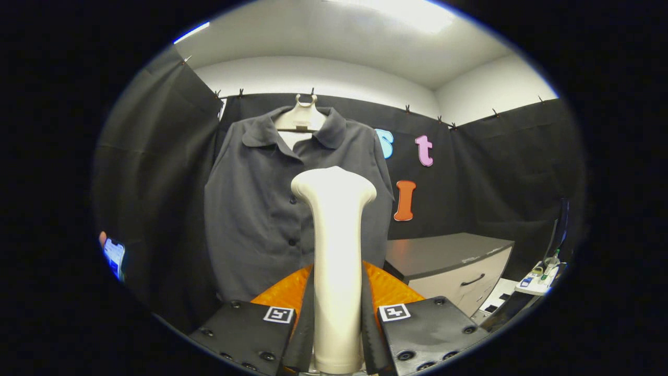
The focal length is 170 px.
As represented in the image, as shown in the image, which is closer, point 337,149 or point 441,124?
point 337,149

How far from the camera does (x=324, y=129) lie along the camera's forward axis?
38.1cm

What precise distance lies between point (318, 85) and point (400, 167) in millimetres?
1584

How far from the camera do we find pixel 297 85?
5.384ft

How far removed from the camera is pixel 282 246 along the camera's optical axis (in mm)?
339

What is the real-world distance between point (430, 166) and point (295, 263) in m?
1.330

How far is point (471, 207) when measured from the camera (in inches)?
45.24

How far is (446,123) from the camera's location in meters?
1.385

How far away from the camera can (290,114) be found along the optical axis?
42.1cm

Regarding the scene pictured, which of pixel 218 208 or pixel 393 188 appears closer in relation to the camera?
pixel 218 208

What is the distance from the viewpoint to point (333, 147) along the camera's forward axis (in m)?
0.401

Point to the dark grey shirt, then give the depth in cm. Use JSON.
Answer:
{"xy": [251, 208], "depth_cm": 33.9}

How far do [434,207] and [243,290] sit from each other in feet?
4.552

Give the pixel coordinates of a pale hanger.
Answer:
[301, 118]

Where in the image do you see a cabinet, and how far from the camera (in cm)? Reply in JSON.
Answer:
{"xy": [458, 272], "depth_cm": 32.4}

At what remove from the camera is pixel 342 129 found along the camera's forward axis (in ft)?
1.356

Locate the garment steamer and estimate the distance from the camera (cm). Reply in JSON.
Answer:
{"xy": [336, 260], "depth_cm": 11.0}

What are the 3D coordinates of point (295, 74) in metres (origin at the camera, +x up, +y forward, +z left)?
(1.786, 1.638, 0.552)

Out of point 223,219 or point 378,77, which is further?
point 378,77

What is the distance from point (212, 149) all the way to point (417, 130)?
1.643 metres

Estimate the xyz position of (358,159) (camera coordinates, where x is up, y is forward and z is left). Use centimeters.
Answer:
(10.3, 42.0, -5.2)
